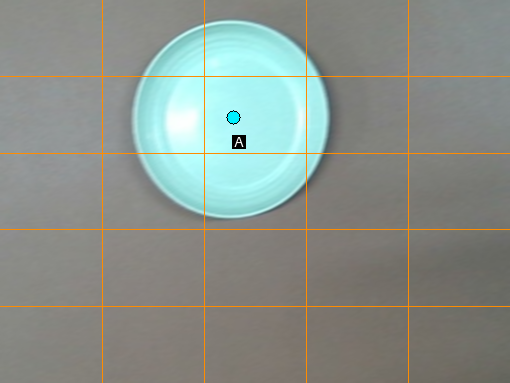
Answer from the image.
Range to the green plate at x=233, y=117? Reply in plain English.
The photo places the green plate at x=233, y=117 at a depth of 61.5 cm.
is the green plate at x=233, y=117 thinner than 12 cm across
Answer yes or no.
No.
